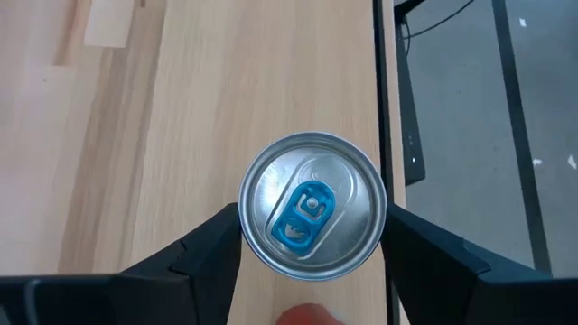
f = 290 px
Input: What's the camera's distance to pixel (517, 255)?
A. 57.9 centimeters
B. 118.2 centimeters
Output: B. 118.2 centimeters
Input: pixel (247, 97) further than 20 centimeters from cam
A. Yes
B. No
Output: A. Yes
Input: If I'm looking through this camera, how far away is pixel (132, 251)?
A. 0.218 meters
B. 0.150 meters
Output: A. 0.218 meters
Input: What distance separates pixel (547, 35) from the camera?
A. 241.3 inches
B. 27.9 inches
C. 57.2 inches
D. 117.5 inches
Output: C. 57.2 inches
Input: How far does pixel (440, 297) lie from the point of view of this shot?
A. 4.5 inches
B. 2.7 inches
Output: B. 2.7 inches
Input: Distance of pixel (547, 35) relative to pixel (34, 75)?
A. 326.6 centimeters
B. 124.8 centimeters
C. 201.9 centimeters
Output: C. 201.9 centimeters
